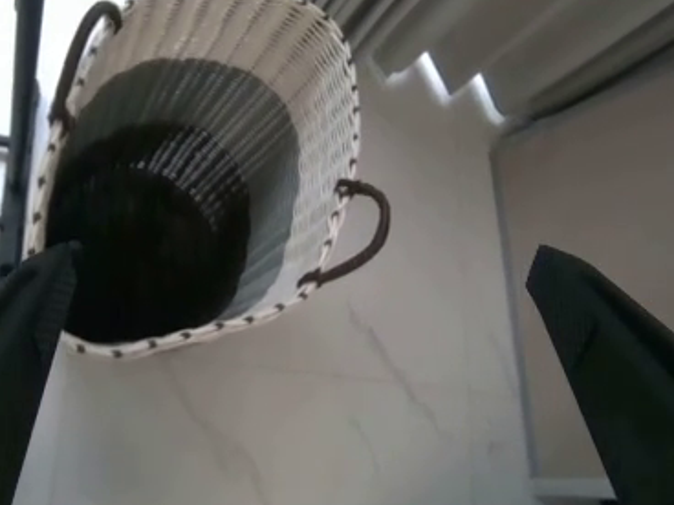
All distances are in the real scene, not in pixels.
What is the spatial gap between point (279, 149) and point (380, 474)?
0.630 meters

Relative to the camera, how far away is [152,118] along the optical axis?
87.8 centimetres

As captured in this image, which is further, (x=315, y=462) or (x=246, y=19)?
(x=315, y=462)

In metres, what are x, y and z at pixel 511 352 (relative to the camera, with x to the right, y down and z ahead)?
(0.375, 0.218, 1.354)

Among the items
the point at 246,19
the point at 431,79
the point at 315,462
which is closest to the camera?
the point at 246,19

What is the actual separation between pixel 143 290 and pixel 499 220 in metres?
0.856

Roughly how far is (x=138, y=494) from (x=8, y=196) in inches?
20.13

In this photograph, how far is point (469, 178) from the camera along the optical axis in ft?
4.692

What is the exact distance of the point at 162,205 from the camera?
39.18 inches

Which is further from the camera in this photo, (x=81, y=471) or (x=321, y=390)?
(x=321, y=390)

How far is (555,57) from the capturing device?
1.309 meters

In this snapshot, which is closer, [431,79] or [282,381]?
[282,381]

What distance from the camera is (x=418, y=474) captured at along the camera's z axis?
1.153 m

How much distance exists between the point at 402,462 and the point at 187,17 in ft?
2.822

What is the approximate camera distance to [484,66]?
134.6 cm

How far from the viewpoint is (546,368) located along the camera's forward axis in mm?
1315

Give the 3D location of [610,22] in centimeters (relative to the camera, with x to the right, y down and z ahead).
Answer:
(51.0, -43.3, 121.8)

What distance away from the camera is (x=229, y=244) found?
96.1 centimetres

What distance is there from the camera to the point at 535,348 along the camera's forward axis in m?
1.339

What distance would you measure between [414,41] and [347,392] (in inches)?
28.26

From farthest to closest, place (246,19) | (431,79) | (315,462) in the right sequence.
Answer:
(431,79)
(315,462)
(246,19)

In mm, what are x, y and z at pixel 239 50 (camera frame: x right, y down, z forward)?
(-132, -271, 796)

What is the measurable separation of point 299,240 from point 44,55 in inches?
24.14
